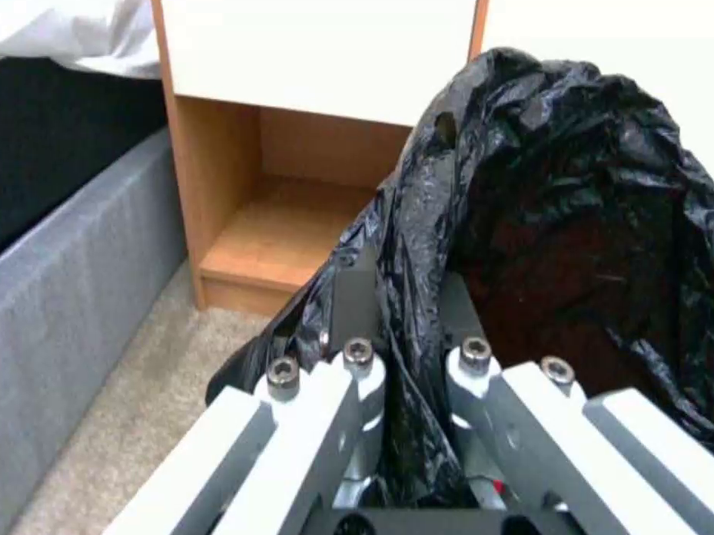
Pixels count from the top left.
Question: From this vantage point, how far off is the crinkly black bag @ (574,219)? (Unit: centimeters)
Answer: 17.9

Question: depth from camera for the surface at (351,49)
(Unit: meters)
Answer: 0.427

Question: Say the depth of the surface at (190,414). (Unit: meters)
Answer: 0.501

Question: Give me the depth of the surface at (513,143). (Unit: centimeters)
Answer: 14.2

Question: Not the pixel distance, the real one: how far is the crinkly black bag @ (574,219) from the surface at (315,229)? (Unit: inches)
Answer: 22.1

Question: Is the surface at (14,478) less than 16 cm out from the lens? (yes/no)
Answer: No.

